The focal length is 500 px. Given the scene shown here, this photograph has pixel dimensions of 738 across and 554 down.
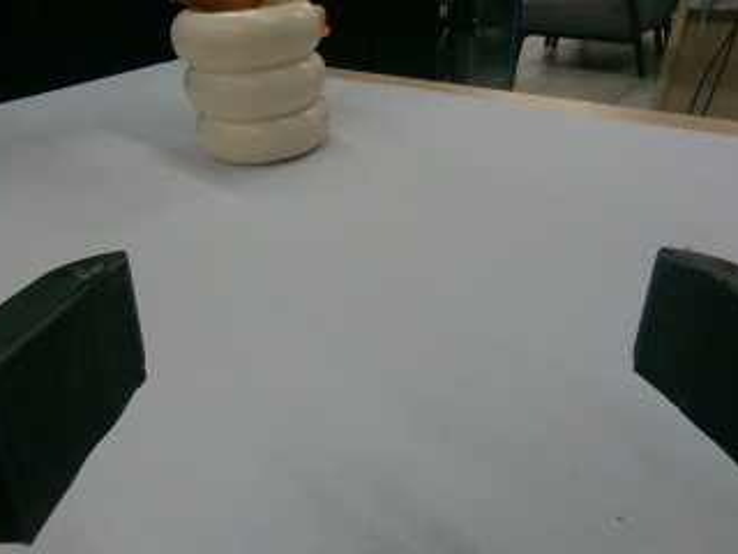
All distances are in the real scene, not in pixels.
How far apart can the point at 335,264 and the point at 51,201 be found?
0.705ft

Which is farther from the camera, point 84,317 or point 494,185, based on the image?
point 494,185

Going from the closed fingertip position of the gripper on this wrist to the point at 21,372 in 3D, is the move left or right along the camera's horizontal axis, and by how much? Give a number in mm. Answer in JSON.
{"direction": "left", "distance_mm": 47}

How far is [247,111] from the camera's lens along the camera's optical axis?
335 millimetres

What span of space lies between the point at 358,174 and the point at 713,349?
0.282 meters

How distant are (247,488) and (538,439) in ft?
0.304

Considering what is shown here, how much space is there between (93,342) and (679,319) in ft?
0.303

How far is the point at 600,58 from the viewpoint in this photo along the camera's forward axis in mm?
3365

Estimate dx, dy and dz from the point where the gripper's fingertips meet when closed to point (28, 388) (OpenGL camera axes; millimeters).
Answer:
(-47, -7, 52)

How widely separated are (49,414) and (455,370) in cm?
14.6

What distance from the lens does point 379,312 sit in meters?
0.219

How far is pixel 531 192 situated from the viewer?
30.4 cm

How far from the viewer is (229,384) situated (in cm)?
18.8

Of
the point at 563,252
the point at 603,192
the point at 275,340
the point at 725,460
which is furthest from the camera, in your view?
the point at 603,192

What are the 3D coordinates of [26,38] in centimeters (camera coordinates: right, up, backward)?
(-46.8, 32.7, -66.4)

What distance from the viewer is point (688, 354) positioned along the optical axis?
82mm

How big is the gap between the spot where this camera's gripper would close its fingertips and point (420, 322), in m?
0.102

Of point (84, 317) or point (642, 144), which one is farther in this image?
point (642, 144)

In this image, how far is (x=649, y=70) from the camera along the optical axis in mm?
3093

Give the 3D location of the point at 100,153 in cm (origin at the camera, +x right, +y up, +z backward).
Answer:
(-21.9, 10.1, -39.9)

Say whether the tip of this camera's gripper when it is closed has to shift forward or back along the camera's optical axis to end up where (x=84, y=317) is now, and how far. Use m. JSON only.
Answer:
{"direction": "back", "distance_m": 0.041}

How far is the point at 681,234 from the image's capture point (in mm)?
257

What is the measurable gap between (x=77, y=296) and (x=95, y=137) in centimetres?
43.2

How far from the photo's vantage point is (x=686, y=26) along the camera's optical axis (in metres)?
1.282

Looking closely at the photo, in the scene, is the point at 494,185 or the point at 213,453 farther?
the point at 494,185

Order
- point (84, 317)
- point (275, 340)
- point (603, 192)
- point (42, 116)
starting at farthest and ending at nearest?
1. point (42, 116)
2. point (603, 192)
3. point (275, 340)
4. point (84, 317)

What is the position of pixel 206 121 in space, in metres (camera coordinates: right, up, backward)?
(-0.117, 0.112, -0.355)
